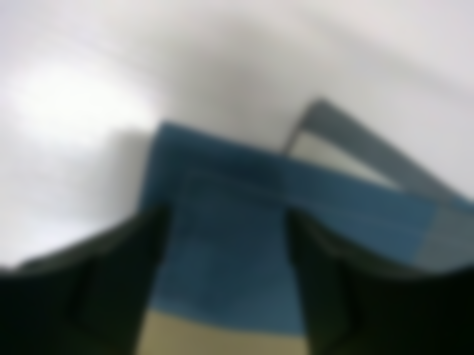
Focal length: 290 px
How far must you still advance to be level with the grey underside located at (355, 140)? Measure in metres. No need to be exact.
0.04
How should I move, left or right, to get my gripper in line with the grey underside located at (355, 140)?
right
